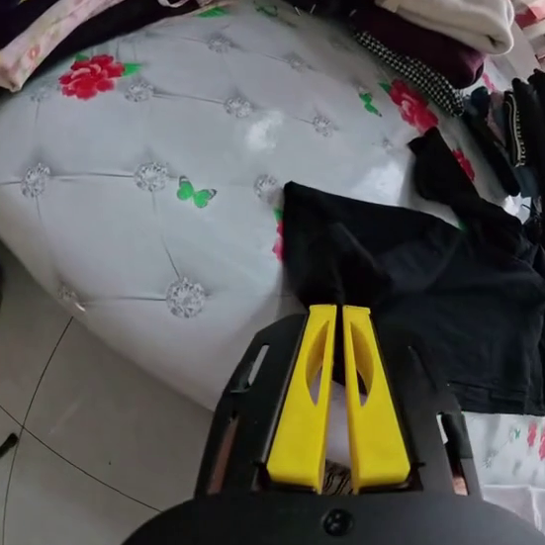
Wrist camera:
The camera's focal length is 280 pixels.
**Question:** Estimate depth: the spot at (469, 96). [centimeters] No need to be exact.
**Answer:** 50 cm

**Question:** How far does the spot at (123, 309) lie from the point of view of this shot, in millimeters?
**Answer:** 226 mm

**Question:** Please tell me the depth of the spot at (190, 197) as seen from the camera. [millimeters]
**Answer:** 262 mm

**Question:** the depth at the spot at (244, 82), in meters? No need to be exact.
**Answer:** 0.32 m

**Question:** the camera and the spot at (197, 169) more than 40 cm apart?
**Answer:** No

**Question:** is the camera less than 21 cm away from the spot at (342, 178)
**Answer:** No

